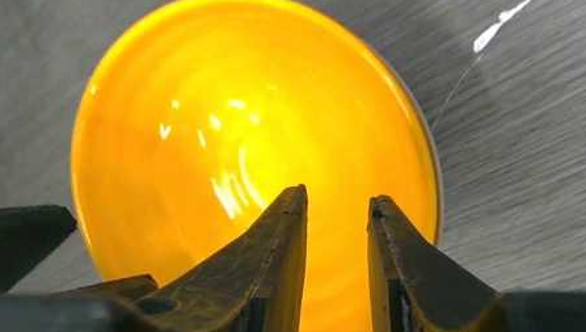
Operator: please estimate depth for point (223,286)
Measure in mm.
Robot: 87 mm
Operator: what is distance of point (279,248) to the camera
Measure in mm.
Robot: 105 mm
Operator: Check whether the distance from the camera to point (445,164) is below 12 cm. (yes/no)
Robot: no
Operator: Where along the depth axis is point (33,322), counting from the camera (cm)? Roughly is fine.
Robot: 4 cm
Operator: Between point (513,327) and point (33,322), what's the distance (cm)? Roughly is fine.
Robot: 3 cm
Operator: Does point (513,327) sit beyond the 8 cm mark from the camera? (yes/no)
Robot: no
